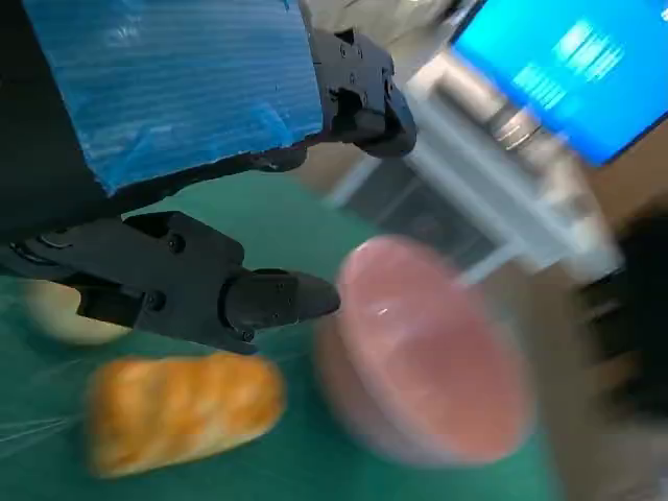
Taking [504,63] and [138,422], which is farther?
[504,63]

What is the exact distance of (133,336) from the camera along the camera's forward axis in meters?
0.283

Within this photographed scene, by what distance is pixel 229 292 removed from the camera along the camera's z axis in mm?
94

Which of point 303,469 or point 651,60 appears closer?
point 303,469

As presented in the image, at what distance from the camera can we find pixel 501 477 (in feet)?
1.417

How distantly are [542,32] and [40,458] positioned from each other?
125.6 cm

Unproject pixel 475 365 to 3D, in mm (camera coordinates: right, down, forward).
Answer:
(135, 107, 387)

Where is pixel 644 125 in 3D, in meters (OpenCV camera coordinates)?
(0.836, -0.341, 1.086)

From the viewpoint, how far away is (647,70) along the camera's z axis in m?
1.018

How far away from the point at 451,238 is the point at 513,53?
58.2 cm

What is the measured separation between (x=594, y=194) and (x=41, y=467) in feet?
11.958

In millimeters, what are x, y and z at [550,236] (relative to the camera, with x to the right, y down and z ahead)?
(596, -46, 1112)

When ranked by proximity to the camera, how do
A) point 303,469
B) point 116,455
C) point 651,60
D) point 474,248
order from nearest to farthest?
1. point 116,455
2. point 303,469
3. point 651,60
4. point 474,248

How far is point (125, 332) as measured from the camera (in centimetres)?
27.9

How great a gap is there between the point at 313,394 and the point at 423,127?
90.0cm

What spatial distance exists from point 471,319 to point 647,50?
1.036 metres

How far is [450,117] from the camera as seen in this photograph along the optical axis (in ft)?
3.563

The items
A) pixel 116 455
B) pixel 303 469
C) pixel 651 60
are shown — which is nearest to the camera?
pixel 116 455

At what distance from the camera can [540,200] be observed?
3.663 feet

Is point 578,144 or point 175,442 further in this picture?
point 578,144

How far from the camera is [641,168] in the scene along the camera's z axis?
2.880 metres

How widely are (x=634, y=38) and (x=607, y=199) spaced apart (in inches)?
95.99

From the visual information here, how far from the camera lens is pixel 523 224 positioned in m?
1.128
